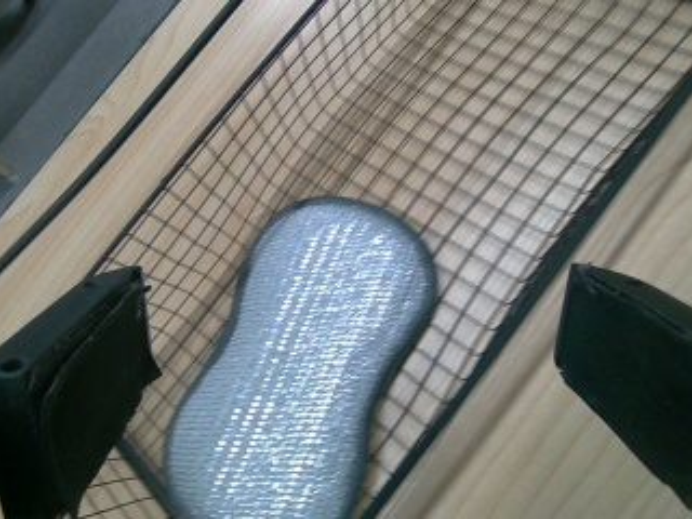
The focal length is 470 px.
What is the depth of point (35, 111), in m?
1.210
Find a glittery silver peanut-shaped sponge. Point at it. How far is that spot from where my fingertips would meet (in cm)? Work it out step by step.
Where the fingertips would meet: at (345, 286), depth ~ 11.2 cm
Glittery silver peanut-shaped sponge: at (303, 357), depth ~ 22.2 cm
Ahead = object depth - fingertip depth = 22.2 - 11.2 = 11.0 cm
Right of the fingertips ~ -0.9 cm
Down from the fingertips ~ 4.0 cm
Straight-line distance = sqrt(ahead**2 + right**2 + down**2) = sqrt(11.0**2 + (-0.9)**2 + 4.0**2) = 11.7 cm
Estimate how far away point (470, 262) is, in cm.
22.6
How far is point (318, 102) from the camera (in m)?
0.285
